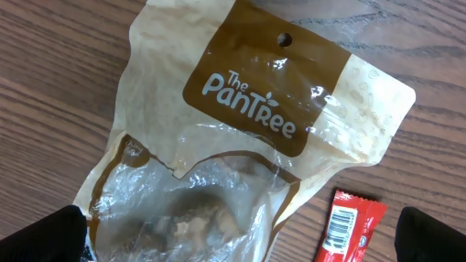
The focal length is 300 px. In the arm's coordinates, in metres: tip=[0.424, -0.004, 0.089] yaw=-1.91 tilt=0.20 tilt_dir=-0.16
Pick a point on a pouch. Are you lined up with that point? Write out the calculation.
Pouch: at (254, 108)
Going straight down, the gripper lands at: (239, 149)
Gap right in the image: about 0.008 m
Gap up in the image: about 0.023 m
Image right, in the arm's axes = (cos(yaw), sin(yaw)) = (cos(-1.91), sin(-1.91)) = (-0.333, -0.943)
Image up, in the arm's axes = (-sin(yaw), cos(yaw)) = (0.943, -0.333)
Move = gap right * image right + gap up * image up = 0.008 * (-0.333, -0.943) + 0.023 * (0.943, -0.333) = (0.019, -0.015) m
Goal = tip + move = (0.424, -0.004) + (0.019, -0.015) = (0.443, -0.019) m
Distance to move = sqrt(0.019^2 + (-0.015)^2) = 0.024 m
Lined up (within 0.02 m)? 0.024 >= 0.02, so no
